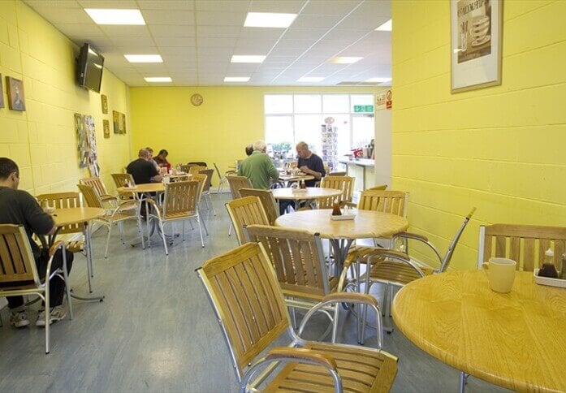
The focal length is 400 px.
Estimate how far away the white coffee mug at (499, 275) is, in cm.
142.8
